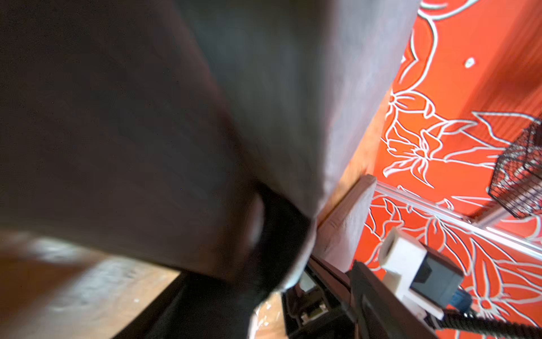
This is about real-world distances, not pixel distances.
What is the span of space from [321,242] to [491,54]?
49.1cm

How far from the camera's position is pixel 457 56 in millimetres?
411

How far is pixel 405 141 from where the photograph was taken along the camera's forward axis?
2.111 ft

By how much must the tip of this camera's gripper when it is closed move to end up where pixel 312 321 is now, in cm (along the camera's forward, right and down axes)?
(7.2, 3.4, 7.9)

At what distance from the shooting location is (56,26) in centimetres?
4.9

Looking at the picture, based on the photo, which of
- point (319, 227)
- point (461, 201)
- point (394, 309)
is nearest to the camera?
point (394, 309)

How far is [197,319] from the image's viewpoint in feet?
0.222

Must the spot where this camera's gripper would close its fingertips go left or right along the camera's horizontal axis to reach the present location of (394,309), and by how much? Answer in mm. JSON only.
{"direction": "right", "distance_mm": 41}

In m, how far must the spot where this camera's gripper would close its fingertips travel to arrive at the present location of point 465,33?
0.563

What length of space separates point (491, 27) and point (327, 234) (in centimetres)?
47.5

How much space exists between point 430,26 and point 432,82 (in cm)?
12.6

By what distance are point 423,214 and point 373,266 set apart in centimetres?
30.0

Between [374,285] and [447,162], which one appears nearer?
[374,285]

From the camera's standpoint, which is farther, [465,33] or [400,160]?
[400,160]

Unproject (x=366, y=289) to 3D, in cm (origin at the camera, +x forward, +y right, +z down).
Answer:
(7.9, 3.9, 4.9)

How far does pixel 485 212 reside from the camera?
0.650 meters

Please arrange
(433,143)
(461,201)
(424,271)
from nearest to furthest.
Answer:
(424,271)
(433,143)
(461,201)

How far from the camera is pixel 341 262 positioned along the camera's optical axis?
14.97 inches

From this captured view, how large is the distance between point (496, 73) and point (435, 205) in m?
0.548

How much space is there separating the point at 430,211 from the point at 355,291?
934 mm

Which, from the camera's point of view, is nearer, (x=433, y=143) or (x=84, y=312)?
(x=84, y=312)

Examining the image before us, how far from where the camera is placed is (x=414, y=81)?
493 mm

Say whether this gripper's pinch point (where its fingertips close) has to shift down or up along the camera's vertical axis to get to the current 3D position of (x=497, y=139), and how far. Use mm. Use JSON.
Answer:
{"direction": "up", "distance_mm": 110}

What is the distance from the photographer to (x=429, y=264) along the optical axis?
0.141 meters

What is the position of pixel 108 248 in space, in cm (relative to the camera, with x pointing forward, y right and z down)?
(7.5, -6.6, 3.1)

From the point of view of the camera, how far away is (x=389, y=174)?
0.809 m

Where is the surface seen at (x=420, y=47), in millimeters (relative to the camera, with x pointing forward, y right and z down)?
(435, 338, -252)
